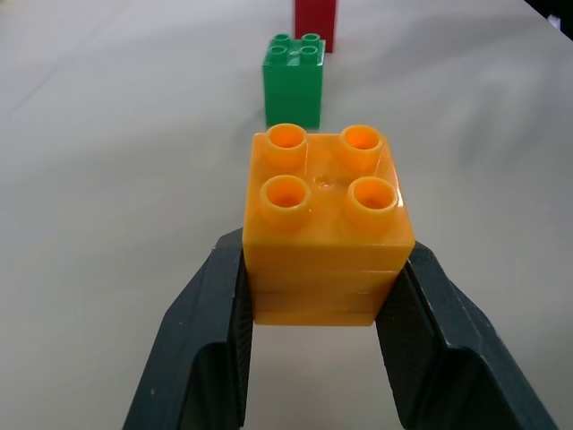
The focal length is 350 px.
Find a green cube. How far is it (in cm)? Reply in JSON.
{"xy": [293, 62], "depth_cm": 19.5}
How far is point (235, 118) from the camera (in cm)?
22.1
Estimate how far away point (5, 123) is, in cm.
23.8
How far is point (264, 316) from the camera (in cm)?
8.4
